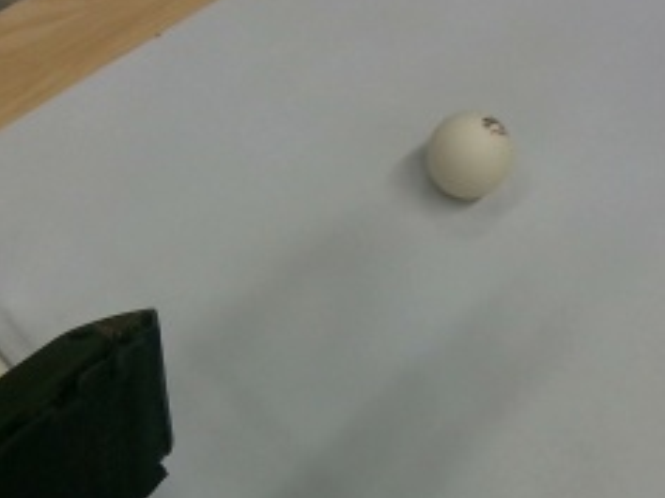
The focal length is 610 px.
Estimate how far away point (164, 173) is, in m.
0.296
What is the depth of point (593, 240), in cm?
29.8
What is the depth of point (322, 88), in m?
0.324
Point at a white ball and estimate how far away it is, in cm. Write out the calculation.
Position in the image: (471, 153)
Opposite edges: (426, 156), (511, 156)
Span in pixels = 511 - 426 = 85 px
True span: about 3.8 cm
Depth = focal length * true span / span in pixels = 610 * 3.8 / 85 = 27.3 cm
